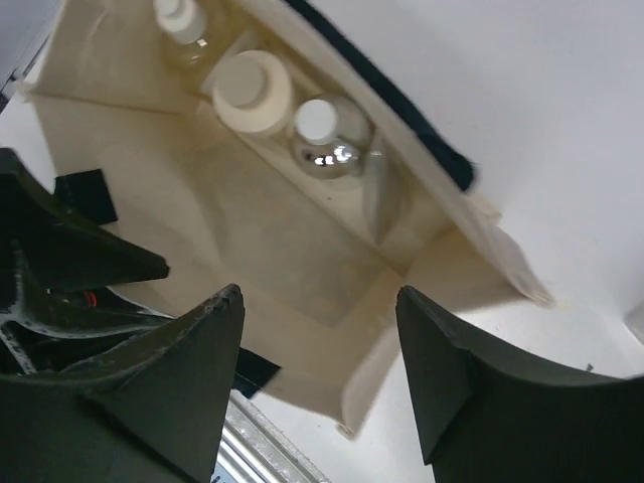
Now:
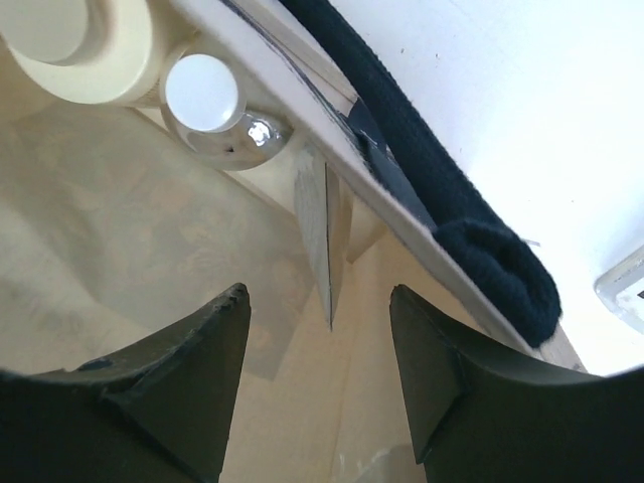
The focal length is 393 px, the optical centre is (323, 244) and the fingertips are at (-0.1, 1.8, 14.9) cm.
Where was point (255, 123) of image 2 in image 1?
[341, 146]
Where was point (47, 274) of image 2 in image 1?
[200, 235]
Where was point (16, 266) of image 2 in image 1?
[185, 225]
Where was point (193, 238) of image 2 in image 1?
[287, 238]
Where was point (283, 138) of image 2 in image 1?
[358, 159]
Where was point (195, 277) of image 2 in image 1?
[285, 262]
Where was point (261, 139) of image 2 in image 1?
[343, 159]
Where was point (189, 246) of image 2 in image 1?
[284, 242]
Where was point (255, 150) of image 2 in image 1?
[338, 165]
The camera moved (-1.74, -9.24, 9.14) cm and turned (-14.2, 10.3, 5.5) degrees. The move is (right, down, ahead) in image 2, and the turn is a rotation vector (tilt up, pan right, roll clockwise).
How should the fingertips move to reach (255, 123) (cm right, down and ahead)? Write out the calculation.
Match in image 1: (341, 146)
Lens distortion: small
With the camera's turn undone = (341, 146) rotated by (14.2, -10.3, -5.5) degrees = (252, 34)
Disparity in y = 34 − 123 = -89 px
Pixels from centre = 34 − 244 = -210 px
Depth = (focal length × move down − pixels from centre × move ahead) / disparity = (393 × (-9.24) − (-210) × 9.14) / (-89) = (-3631.32 − (-1919.4)) / (-89) = -1711.92 / (-89) = 19.2 cm
Right of the camera = (x − centre x) × depth / focal length = (255 − 323) × 19.2 / 393 = -3.3 cm
Down from the camera = (y − centre y) × depth / focal length = (123 − 244) × 19.2 / 393 = -5.9 cm
From the fingertips = (right, down, depth) − fingertips = (-3.3, -5.9, 19.2) − (-0.1, 1.8, 14.9) = (-3.2, -7.7, 4.3) cm
Between the fingers? no
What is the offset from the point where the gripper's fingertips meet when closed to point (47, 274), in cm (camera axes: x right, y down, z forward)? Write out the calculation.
Match in image 1: (200, 235)
Lens distortion: small
With the camera's turn undone = (200, 235) rotated by (14.2, -10.3, -5.5) degrees = (105, 147)
Disparity in y = 147 − 274 = -127 px
Pixels from centre = 147 − 244 = -97 px
Depth = (focal length × move down − pixels from centre × move ahead) / disparity = (393 × (-9.24) − (-97) × 9.14) / (-127) = (-3631.32 − (-886.58)) / (-127) = -2744.74 / (-127) = 21.6 cm
Right of the camera ≈ -15.4 cm
Down from the camera ≈ 1.7 cm
From the fingertips = (right, down, depth) − fingertips = (-15.4, 1.7, 21.6) − (-0.1, 1.8, 14.9) = (-15.3, -0.1, 6.7) cm
Between the fingers? no
